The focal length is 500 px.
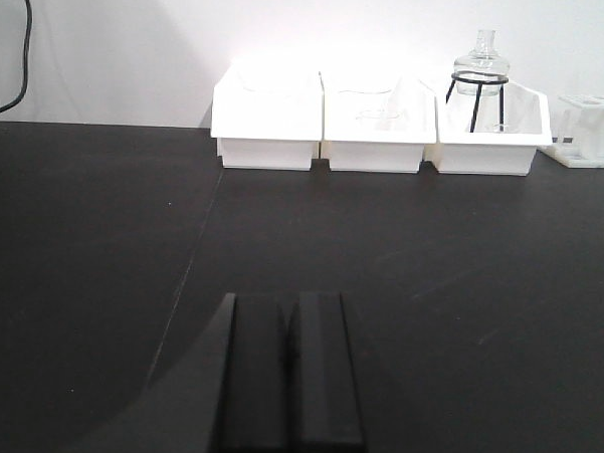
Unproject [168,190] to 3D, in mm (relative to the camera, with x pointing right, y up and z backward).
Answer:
(-170, 46, -623)

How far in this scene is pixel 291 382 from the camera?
8.7 centimetres

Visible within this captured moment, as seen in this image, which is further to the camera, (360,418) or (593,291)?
(593,291)

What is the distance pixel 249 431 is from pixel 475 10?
0.866m

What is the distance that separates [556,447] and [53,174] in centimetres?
62.5

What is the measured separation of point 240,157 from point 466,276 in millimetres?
359

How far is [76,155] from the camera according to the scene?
2.363 ft

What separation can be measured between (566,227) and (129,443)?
0.602 meters

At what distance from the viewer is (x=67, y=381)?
1.089 ft

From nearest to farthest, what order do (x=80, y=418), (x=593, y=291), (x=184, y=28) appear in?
(x=80, y=418)
(x=593, y=291)
(x=184, y=28)

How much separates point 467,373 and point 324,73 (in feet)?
1.977

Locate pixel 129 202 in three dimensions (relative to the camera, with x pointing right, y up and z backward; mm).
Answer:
(-205, 29, -583)

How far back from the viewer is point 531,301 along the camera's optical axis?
0.440m

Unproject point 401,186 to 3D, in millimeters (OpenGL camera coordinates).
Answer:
(133, 54, -667)

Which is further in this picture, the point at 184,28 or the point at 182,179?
the point at 184,28

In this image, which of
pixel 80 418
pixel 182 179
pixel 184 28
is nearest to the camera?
pixel 80 418

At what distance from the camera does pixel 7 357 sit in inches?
13.70

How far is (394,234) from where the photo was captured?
1.777ft

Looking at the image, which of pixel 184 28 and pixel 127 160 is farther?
pixel 184 28

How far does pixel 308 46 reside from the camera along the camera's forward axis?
82.0 cm

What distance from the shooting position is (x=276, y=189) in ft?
2.094

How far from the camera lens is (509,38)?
2.702 feet

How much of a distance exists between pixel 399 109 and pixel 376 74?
110 mm
